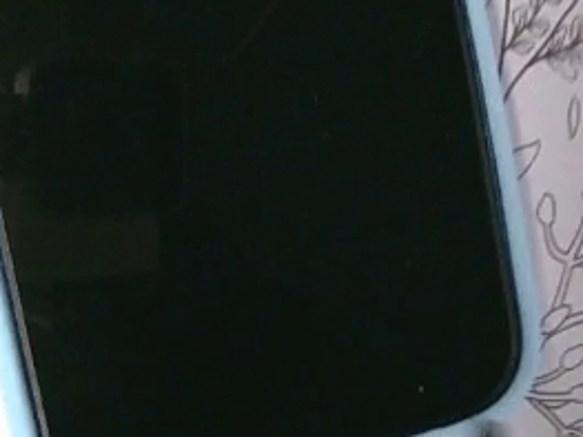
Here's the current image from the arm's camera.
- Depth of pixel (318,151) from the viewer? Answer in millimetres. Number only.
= 141
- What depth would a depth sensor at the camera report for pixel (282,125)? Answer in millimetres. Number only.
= 139
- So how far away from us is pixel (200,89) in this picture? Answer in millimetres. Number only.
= 136
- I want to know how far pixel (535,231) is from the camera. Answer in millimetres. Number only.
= 153
